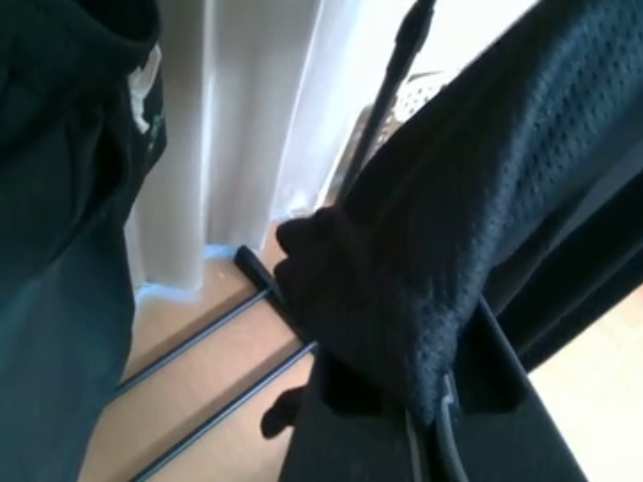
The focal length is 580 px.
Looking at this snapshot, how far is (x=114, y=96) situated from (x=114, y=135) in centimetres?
1.9

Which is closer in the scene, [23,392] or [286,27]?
[23,392]

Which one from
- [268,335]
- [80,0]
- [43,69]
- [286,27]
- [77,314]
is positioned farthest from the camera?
[268,335]

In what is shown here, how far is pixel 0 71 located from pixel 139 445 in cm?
103.9

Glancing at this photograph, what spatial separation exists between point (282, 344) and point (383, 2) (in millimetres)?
742

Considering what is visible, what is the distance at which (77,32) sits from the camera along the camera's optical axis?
0.24m

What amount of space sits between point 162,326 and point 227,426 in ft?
0.87

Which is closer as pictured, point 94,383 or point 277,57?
point 94,383

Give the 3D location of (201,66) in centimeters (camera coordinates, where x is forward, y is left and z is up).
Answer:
(70.9, 14.3, 21.0)

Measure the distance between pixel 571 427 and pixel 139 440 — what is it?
100.3 centimetres

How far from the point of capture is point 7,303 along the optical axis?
316 millimetres

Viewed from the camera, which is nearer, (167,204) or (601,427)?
(167,204)

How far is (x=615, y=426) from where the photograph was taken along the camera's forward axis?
1.39 metres

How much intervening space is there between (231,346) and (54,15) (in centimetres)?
109.3

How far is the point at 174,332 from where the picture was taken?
4.167 feet

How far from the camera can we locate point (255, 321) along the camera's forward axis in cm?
131.7

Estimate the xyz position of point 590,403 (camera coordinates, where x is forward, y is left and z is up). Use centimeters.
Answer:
(140.5, -69.1, -41.5)

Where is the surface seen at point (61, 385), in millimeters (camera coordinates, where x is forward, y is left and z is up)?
(420, 188, -105)

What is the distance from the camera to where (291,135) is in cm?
114.3

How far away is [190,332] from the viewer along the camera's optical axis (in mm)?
1276

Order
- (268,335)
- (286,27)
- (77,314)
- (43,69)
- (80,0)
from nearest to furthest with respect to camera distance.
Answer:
(43,69) < (80,0) < (77,314) < (286,27) < (268,335)

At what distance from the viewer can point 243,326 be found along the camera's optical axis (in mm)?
1306

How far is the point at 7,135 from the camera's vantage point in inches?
9.25
